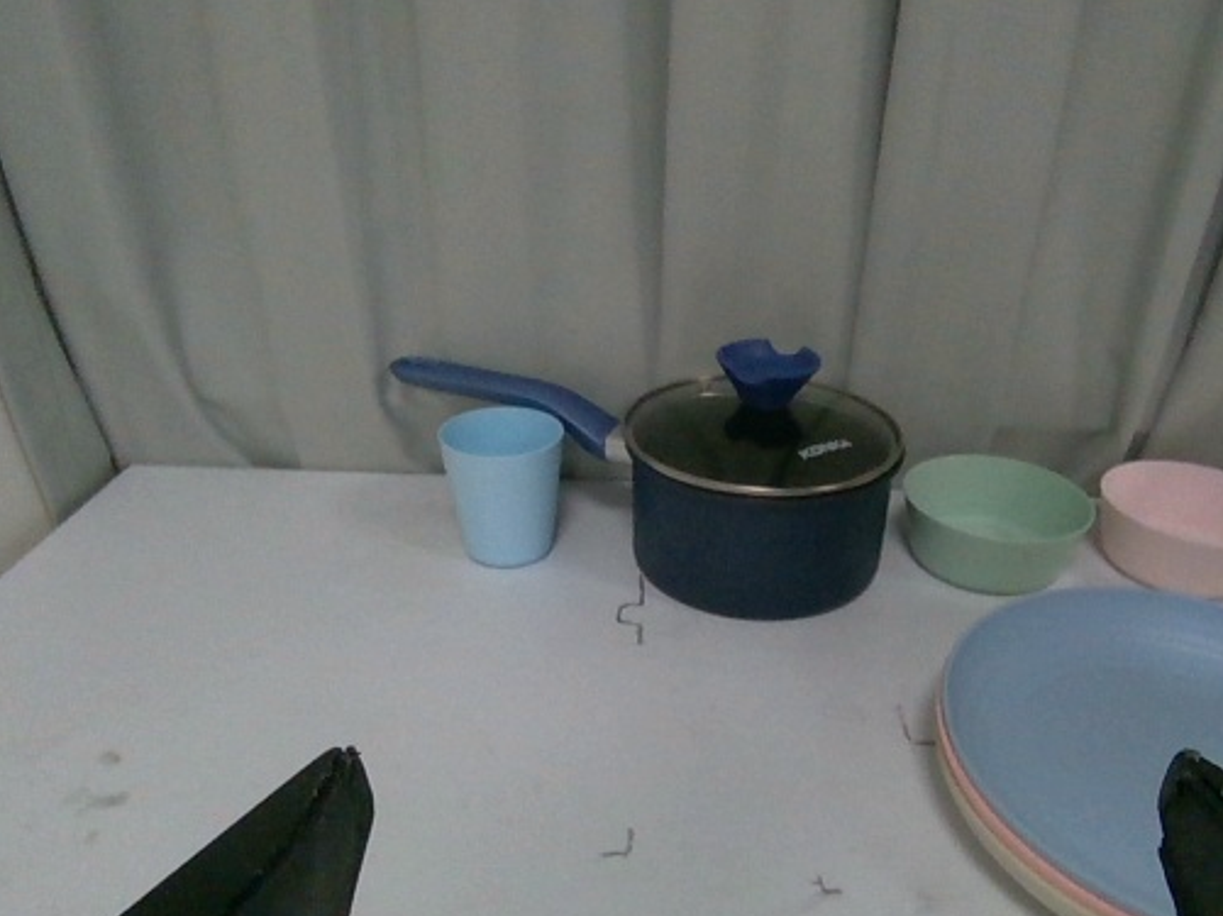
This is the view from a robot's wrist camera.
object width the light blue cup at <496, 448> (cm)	6
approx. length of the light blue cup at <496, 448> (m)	0.10
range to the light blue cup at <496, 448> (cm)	63
